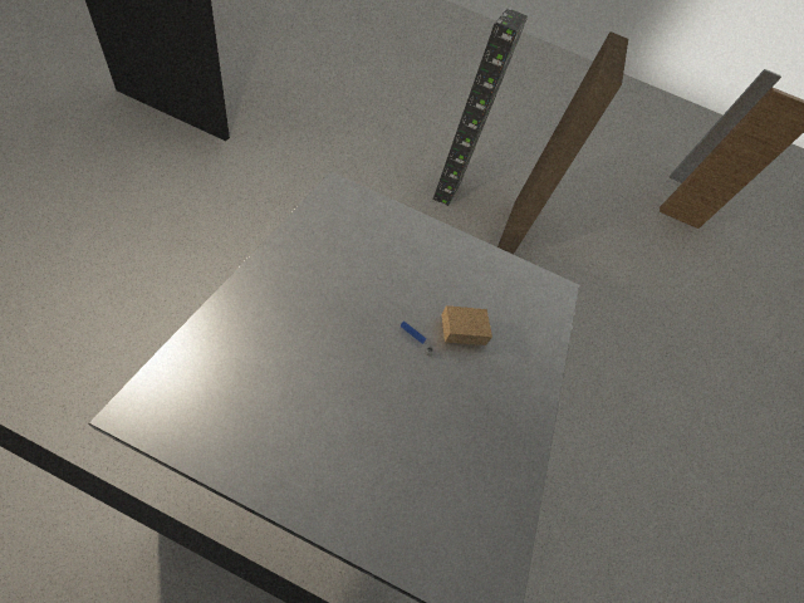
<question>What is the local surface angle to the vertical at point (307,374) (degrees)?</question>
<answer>roughly 90 deg</answer>
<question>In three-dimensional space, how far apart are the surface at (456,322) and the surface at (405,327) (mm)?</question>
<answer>roughly 117mm</answer>
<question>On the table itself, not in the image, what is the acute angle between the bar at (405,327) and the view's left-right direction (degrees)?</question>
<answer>roughly 38 deg</answer>
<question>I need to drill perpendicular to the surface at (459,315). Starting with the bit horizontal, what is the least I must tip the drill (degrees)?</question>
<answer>roughly 90 deg</answer>
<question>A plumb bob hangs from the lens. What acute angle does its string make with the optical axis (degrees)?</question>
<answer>roughly 38 deg</answer>
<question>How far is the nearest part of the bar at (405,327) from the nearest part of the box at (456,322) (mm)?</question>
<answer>roughly 46mm</answer>
